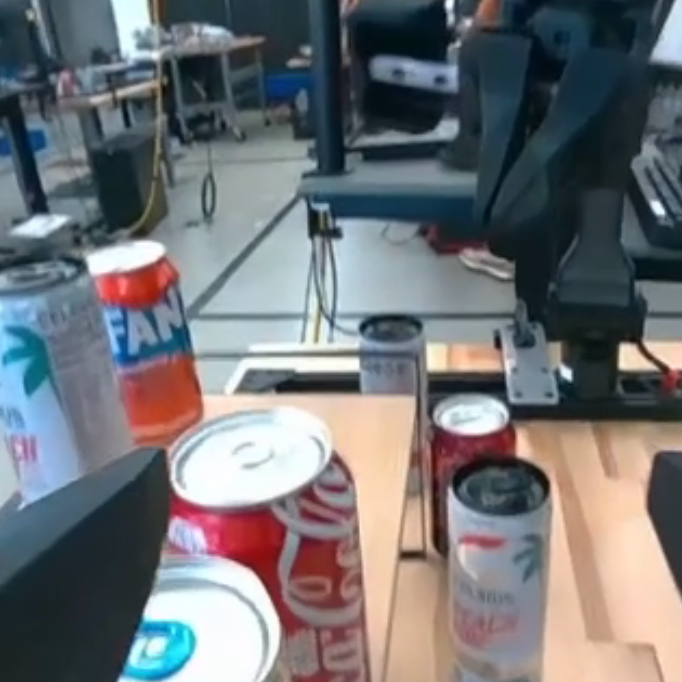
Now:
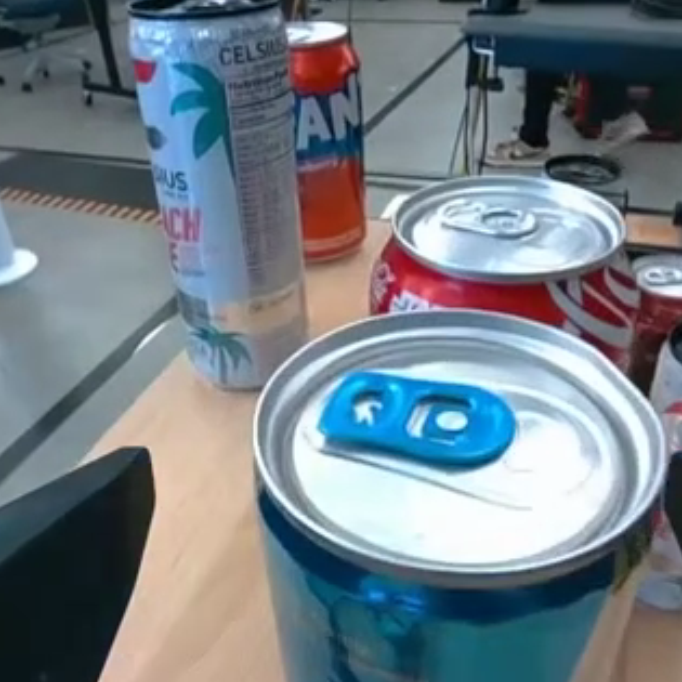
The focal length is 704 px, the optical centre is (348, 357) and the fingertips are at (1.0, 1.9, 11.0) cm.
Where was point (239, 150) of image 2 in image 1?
[63, 385]
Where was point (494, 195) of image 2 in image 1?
[247, 429]
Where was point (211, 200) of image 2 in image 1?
[43, 427]
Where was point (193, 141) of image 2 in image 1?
[23, 384]
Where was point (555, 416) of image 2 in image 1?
[232, 631]
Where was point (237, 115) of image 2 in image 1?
[58, 359]
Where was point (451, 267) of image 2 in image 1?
[203, 503]
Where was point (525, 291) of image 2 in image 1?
[255, 514]
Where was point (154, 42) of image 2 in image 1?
out of view
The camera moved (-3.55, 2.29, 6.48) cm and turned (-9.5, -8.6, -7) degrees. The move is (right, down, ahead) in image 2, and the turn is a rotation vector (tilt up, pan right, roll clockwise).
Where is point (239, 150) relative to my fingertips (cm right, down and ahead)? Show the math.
Same point in image 1: (63, 385)
Lens distortion: small
With the camera's turn undone = (63, 385) rotated by (9.5, 8.6, 7) degrees = (183, 242)
Disparity in y = 242 - 150 = 92 px
Pixels from centre = 242 - 357 = -115 px
Depth = (focal length * move down - pixels from centre * move ahead) / disparity = (704 * 2.29 - (-115) * 6.48) / 92 = (1612.16 - (-745.2)) / 92 = 2357.36 / 92 = 25.6 cm
Right of the camera = (x - centre x) * depth / focal length = (239 - 348) * 25.6 / 704 = -4.0 cm
Down from the camera = (y - centre y) * depth / focal length = (150 - 357) * 25.6 / 704 = -7.5 cm
From the fingertips = (right, down, depth) - fingertips = (-4.0, -7.5, 25.6) - (1.0, 1.9, 11.0) = (-5.0, -9.4, 14.6) cm
Would closing now pinch that exact spot? no
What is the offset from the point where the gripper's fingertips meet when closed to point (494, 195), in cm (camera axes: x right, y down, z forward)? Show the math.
Same point in image 1: (247, 429)
Lens distortion: small
With the camera's turn undone = (247, 429) rotated by (9.5, 8.6, 7) degrees = (353, 306)
Disparity in x = 353 - 494 = -141 px
Pixels from centre = 353 - 348 = 5 px
Depth = (focal length * move right - pixels from centre * move ahead) / disparity = (704 * (-3.55) - 5 * 6.48) / (-141) = (-2499.2 - 32.4) / (-141) = -2531.6 / (-141) = 18.0 cm
Right of the camera = (x - centre x) * depth / focal length = (494 - 348) * 18.0 / 704 = 3.7 cm
Down from the camera = (y - centre y) * depth / focal length = (195 - 357) * 18.0 / 704 = -4.1 cm
From the fingertips = (right, down, depth) - fingertips = (3.7, -4.1, 18.0) - (1.0, 1.9, 11.0) = (2.7, -6.0, 7.0) cm
Would closing now pinch that exact spot? no
